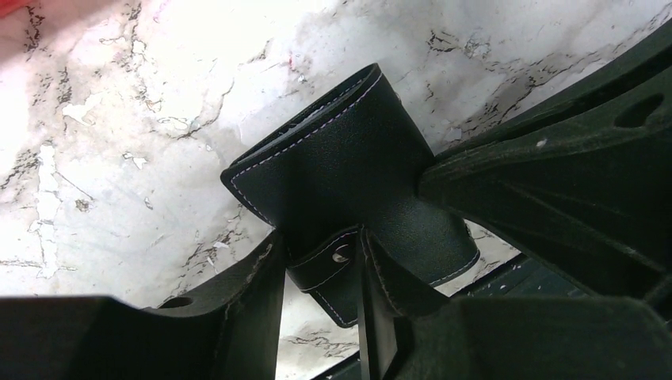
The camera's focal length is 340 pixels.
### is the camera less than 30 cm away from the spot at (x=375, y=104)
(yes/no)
yes

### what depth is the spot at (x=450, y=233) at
15.6 cm

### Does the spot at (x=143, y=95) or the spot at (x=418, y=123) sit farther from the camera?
the spot at (x=418, y=123)

